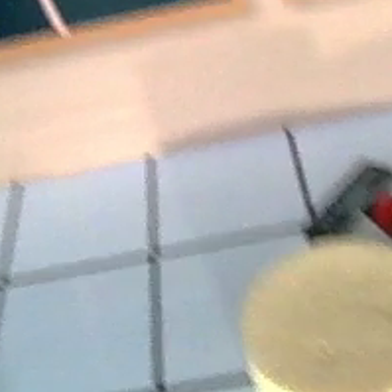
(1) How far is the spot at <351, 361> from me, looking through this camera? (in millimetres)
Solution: Approximately 364mm.
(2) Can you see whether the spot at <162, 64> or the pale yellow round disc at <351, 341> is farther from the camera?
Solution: The more distant is the spot at <162, 64>.
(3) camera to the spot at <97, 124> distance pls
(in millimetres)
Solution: Maybe 540mm.
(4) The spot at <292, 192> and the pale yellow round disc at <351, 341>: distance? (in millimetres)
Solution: Estimated: 152mm.
